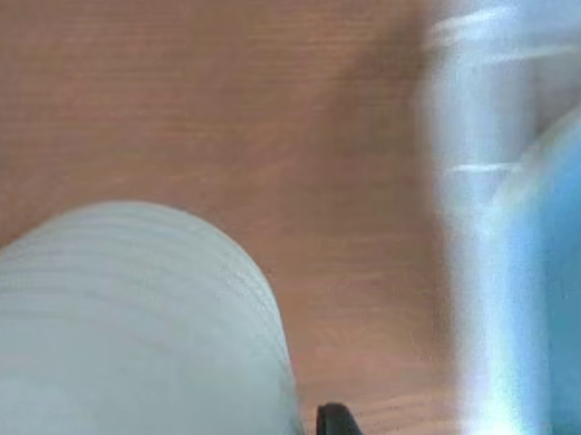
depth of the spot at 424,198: 12 in
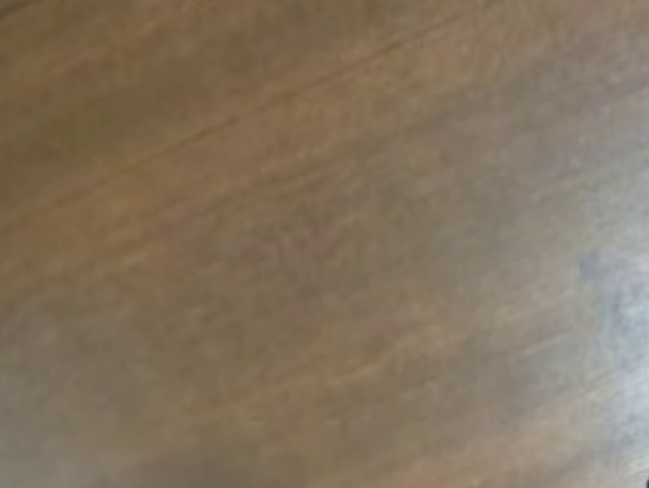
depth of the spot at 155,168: 12 in
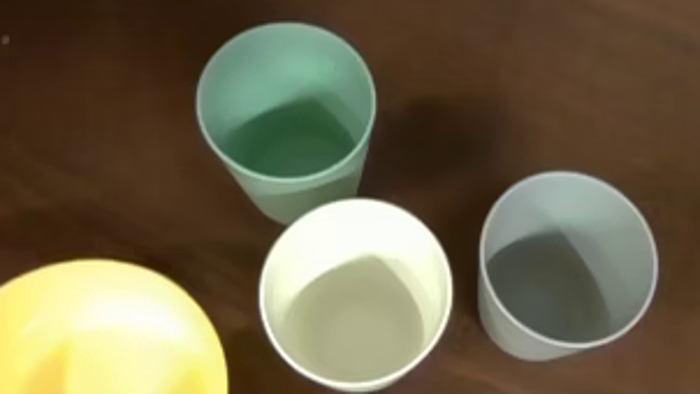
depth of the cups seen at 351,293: 15 in
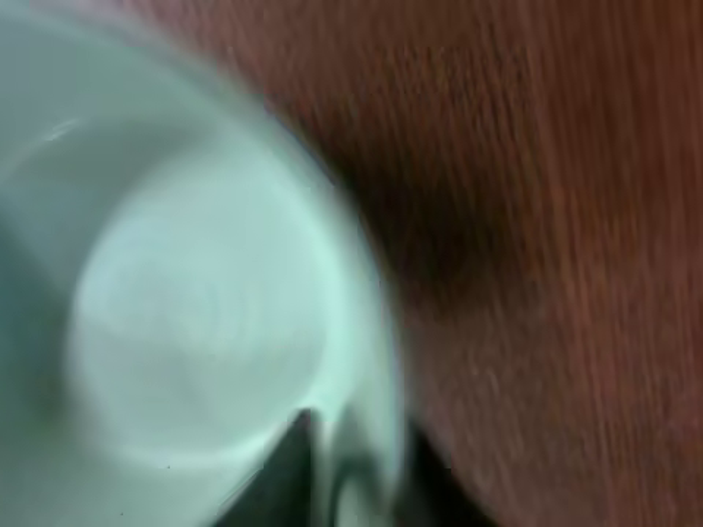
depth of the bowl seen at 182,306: 5 in
